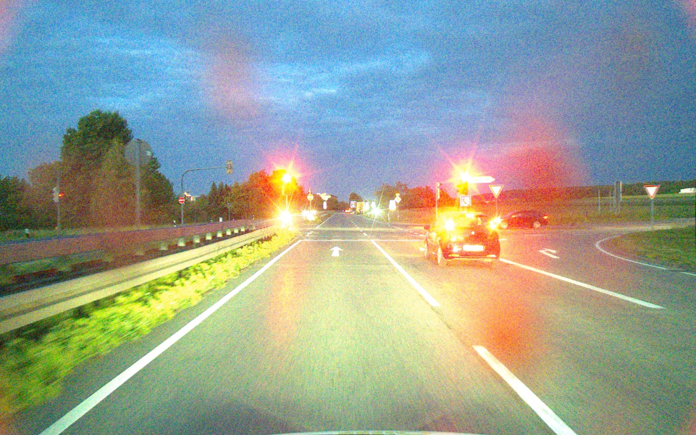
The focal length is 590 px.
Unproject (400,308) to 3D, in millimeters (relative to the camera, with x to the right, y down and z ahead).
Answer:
(732, 1398, 9108)

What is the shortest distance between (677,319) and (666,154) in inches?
1068

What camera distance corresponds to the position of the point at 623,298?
403 inches

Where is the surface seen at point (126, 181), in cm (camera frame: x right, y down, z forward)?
(-2109, -290, 5436)

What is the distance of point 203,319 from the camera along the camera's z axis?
8.13m

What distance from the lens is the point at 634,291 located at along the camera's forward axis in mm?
11380

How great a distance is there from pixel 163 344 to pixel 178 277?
4342 millimetres

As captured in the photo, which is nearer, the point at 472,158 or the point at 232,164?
the point at 472,158

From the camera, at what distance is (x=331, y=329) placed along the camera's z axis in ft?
24.6

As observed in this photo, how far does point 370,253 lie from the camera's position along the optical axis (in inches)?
811

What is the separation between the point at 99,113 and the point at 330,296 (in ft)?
188

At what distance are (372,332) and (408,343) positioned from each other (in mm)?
684

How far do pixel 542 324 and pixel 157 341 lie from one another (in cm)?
493

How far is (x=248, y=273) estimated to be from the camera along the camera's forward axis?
13978mm

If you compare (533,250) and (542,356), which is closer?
(542,356)

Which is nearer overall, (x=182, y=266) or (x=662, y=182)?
(x=182, y=266)

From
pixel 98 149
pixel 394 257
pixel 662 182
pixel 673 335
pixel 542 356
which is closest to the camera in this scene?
pixel 542 356

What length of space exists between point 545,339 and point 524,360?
117 cm

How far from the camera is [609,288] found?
11825 mm

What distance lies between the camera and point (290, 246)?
23.5m

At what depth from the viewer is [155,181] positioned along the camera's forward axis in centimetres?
6109

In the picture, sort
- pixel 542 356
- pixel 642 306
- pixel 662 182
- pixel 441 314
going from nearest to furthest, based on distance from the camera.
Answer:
pixel 542 356
pixel 441 314
pixel 642 306
pixel 662 182

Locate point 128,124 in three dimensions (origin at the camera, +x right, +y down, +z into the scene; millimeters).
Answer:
(-23976, -9086, 62305)
